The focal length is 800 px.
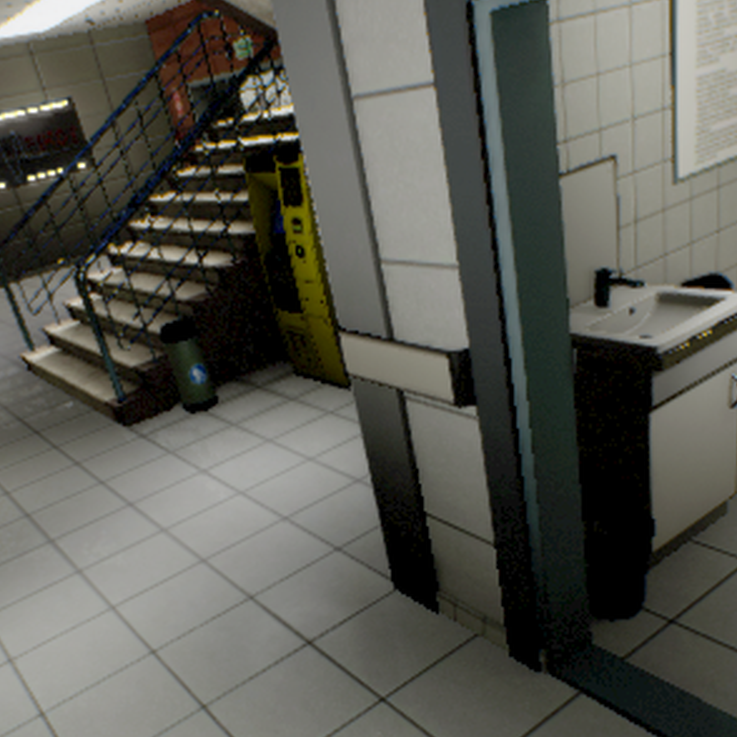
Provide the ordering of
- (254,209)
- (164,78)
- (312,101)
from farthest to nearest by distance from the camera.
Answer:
1. (164,78)
2. (254,209)
3. (312,101)

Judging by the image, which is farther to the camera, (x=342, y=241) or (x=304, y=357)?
(x=304, y=357)

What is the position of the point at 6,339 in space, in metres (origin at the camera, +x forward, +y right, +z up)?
(9.73, -4.34, 0.27)

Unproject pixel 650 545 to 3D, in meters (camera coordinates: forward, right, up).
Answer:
(3.13, 1.12, -0.72)

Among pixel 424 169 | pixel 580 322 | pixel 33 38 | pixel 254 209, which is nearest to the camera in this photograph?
pixel 424 169

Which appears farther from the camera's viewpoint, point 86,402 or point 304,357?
point 86,402

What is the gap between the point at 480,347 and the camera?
8.04ft

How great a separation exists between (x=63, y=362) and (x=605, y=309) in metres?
5.62

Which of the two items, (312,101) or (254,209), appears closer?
(312,101)

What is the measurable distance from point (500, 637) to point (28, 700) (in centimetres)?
197

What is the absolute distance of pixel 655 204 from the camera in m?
3.69

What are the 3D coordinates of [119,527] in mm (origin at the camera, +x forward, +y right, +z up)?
(4480, -1431, -932)

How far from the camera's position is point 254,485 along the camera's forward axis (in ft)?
15.3

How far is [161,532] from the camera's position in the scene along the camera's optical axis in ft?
14.2

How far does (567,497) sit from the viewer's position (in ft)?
8.49

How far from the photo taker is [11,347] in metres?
9.30

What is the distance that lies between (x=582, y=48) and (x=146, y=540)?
10.1 feet

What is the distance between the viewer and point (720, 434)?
328 cm

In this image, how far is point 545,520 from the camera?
254 centimetres

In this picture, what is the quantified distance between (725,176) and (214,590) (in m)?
3.07

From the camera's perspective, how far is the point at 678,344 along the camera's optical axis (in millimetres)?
2899

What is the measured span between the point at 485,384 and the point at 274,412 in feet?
11.2

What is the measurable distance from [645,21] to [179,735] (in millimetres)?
3280
